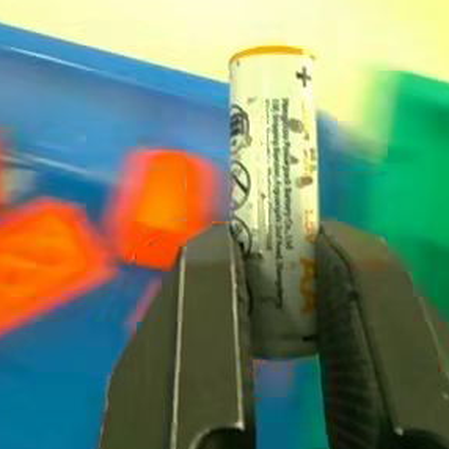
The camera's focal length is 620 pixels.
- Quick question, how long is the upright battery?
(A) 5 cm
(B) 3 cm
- A
